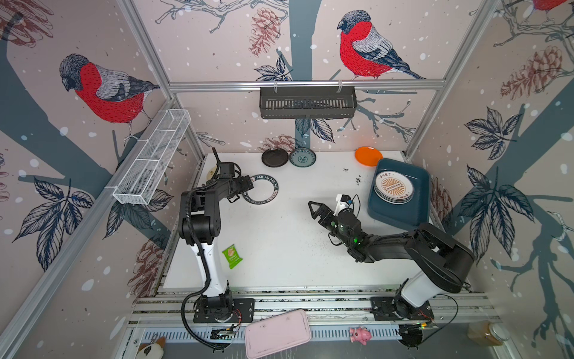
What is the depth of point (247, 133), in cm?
117.2
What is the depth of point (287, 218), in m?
0.976
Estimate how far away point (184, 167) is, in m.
1.104
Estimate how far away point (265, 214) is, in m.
1.003
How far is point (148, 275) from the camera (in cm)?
82.7
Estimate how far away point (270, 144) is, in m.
1.226
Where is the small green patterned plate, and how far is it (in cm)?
(300, 156), 121.1 cm
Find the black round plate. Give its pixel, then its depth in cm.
(274, 158), 130.8 cm
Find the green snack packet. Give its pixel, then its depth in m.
(230, 253), 0.861 m
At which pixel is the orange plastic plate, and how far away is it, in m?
(370, 156), 1.205 m
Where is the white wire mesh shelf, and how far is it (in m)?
(136, 187), 0.706 m
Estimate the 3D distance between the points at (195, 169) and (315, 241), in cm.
78.1
